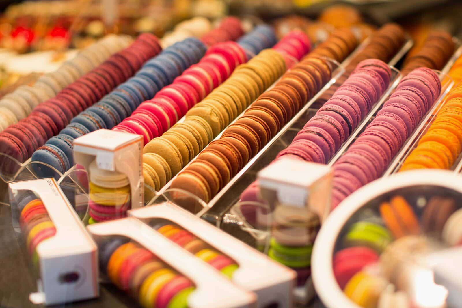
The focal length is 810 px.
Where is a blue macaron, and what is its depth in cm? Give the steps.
Position in the image: (50, 160)
Opposite edges: (32, 159), (70, 164)
Size in the image = √((70 - 32)² + (164 - 159)²) = 38 px
Real size ≈ 4.4 cm
Depth = focal length × real size / size in the image = 810 × 4.4 / 38 = 93.8 cm
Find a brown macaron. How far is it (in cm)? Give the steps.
Position in the image: (193, 184)
Opposite edges: (176, 176), (211, 194)
Size in the image = √((211 - 176)² + (194 - 176)²) = 39 px
Real size ≈ 4.0 cm
Depth = focal length × real size / size in the image = 810 × 4.0 / 39 = 83.1 cm
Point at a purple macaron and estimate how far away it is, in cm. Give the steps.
Position in the image: (318, 140)
Opposite edges: (301, 130), (335, 149)
Size in the image = √((335 - 301)² + (149 - 130)²) = 39 px
Real size ≈ 4.2 cm
Depth = focal length × real size / size in the image = 810 × 4.2 / 39 = 87.2 cm
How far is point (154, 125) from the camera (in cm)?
96.7
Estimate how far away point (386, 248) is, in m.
0.718
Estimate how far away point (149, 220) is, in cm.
80.7
